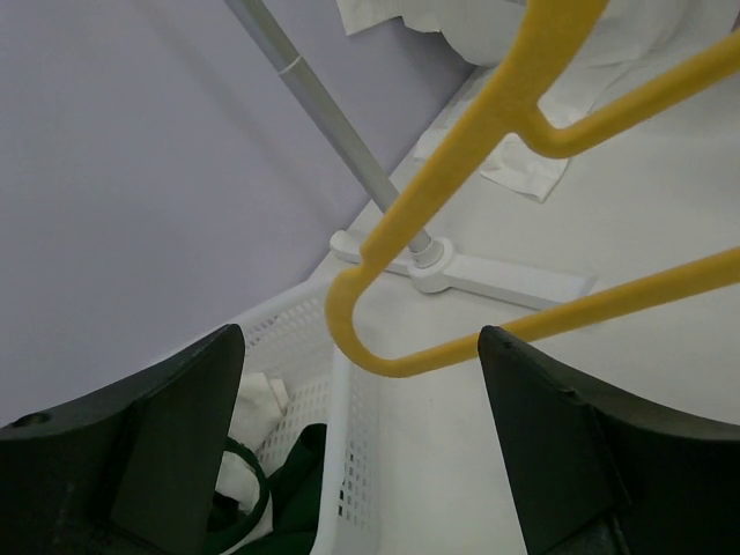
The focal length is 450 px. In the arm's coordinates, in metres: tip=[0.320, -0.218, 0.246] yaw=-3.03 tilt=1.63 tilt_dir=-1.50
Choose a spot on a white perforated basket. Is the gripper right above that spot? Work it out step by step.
White perforated basket: pixel (289, 341)
Going straight down, the gripper lands at: (587, 521)
Error right in the image: about -0.233 m
Error up in the image: about 0.204 m
Image right, in the arm's axes = (cos(yaw), sin(yaw)) = (cos(-3.03), sin(-3.03)) = (-0.994, -0.111)
Image up, in the arm's axes = (-sin(yaw), cos(yaw)) = (0.111, -0.994)
Move = error right * image right + error up * image up = -0.233 * (-0.994, -0.111) + 0.204 * (0.111, -0.994) = (0.254, -0.177) m
Goal = tip + move = (0.320, -0.218) + (0.254, -0.177) = (0.574, -0.395) m
Length of the move = sqrt(0.254^2 + (-0.177)^2) = 0.310 m
Lined up (within 0.02 m)? 0.310 >= 0.02, so no
